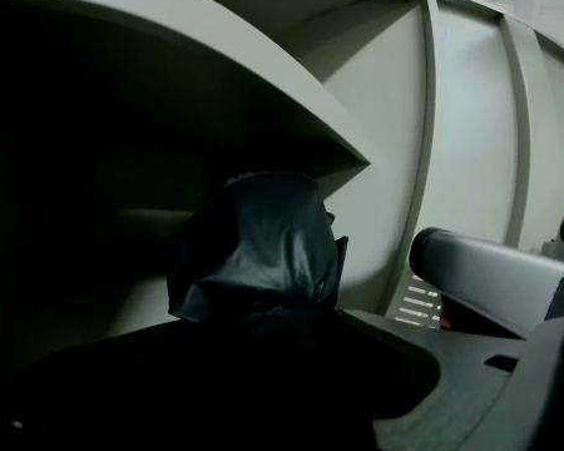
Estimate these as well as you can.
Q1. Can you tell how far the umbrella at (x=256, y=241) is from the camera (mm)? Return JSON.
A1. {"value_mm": 92}

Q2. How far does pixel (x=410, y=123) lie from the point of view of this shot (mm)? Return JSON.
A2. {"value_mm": 146}

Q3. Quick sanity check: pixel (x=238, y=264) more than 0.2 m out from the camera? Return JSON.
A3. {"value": false}

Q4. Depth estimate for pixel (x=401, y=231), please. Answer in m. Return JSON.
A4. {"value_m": 0.155}

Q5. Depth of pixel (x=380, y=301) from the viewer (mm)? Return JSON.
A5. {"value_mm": 164}

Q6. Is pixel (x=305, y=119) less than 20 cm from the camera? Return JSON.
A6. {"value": true}

